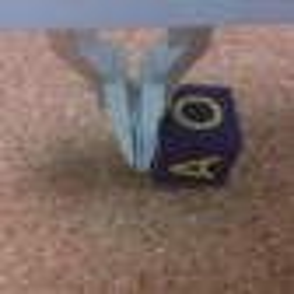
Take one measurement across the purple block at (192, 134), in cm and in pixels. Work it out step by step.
Real size ≈ 3.7 cm
Endpoints: (159, 134), (239, 134)
Size in the image = 239 − 159 = 80 px
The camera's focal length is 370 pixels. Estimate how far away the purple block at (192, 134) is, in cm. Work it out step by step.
Distance = focal length × real size ÷ size in the image = 370 × 3.7 ÷ 80 = 17.1 cm
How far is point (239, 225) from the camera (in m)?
0.166
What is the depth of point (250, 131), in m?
0.195
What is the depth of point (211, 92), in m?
0.182
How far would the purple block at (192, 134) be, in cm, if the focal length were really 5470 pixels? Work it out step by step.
Distance = focal length × real size ÷ size in the image = 5470 × 3.7 ÷ 80 = 253.0 cm
